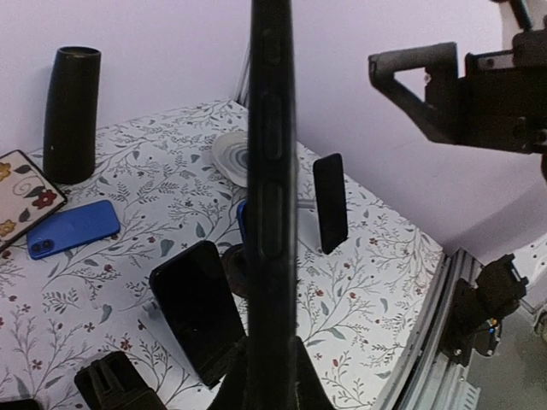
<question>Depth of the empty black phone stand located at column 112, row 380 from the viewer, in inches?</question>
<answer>7.8 inches or so.</answer>
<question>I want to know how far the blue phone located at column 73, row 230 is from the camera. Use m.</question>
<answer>Roughly 0.354 metres.</answer>
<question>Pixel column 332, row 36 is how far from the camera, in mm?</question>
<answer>610 millimetres or so.</answer>
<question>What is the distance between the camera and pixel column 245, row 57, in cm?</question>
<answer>Close to 76.2 centimetres.</answer>
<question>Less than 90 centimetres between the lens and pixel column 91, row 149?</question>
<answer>yes</answer>
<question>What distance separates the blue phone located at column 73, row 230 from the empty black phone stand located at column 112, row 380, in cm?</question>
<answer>My estimate is 24.2 centimetres.</answer>
